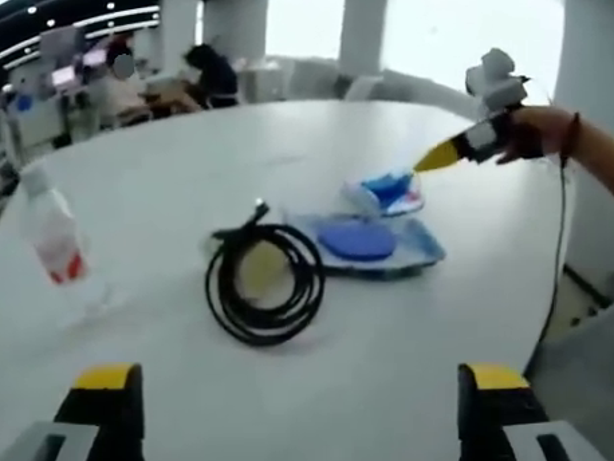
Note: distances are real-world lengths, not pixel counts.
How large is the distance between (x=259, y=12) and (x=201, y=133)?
4.395m

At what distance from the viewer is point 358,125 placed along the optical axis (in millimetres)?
951

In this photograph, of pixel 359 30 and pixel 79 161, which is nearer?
pixel 79 161

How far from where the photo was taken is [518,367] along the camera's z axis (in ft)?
0.741

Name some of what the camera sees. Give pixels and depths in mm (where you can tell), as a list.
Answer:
- round white table (193, 444): 159 mm
- black coiled cable (263, 286)
- red label (66, 267): 189 mm
- blue packet (388, 190): 474 mm
- blue disc (367, 244): 365 mm

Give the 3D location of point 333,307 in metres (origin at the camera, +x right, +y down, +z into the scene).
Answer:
(0.028, 0.081, 0.291)

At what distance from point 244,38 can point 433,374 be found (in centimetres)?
538.1

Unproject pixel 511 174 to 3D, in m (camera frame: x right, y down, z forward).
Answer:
(0.706, -0.203, 0.786)

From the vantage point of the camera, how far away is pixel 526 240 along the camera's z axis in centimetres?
44.6

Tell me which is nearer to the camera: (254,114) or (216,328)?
(216,328)

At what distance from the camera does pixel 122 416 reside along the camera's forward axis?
2.26 inches

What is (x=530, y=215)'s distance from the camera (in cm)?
54.6

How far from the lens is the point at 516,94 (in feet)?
0.773

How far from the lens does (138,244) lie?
342 mm

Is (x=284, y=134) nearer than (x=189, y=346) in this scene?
No

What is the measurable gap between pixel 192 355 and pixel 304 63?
2.542 m

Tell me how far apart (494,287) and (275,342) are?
12.07 inches

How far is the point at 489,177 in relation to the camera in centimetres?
70.6
